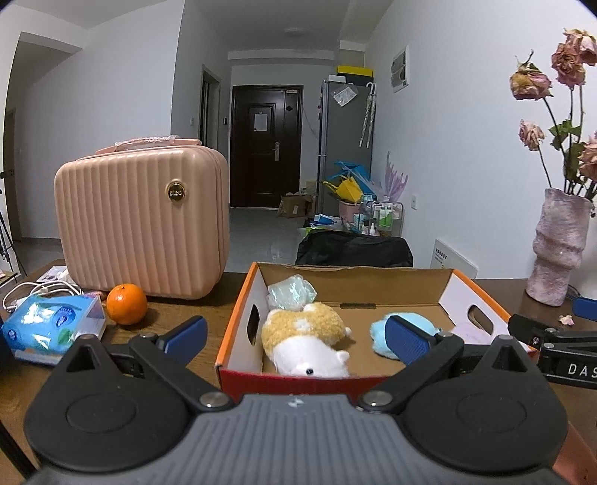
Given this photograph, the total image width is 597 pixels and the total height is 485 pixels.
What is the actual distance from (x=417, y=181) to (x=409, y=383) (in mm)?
1852

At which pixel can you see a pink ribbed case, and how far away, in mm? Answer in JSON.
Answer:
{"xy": [146, 220], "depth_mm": 359}

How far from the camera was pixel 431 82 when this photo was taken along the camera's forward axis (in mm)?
1340

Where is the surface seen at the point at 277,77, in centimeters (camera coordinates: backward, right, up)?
(-399.2, -33.7, 286.1)

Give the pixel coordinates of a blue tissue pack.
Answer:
(52, 324)

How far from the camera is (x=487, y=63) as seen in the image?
784mm

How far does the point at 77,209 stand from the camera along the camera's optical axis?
0.345m

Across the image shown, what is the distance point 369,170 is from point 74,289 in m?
2.890

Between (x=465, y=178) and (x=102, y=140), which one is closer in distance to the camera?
(x=465, y=178)

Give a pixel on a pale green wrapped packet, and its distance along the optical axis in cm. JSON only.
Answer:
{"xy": [291, 293], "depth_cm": 36.1}

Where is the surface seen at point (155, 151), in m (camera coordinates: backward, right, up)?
(-0.333, -0.195, 0.135)

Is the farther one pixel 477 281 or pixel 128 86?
pixel 128 86

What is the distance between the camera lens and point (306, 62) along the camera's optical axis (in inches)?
151.30

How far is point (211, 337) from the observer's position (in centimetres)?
34.4

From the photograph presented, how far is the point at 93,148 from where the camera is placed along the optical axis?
7.342ft

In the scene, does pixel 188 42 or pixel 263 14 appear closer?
pixel 188 42

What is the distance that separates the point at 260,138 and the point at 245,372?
183.29 inches

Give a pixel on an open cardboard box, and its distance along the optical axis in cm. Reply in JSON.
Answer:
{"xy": [373, 285], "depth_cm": 42.2}

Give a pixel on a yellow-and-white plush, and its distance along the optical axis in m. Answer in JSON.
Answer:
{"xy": [306, 335], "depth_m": 0.278}

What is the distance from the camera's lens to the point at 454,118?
3.810 ft

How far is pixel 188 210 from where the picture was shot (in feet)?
1.173

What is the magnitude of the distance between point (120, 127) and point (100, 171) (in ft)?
8.617
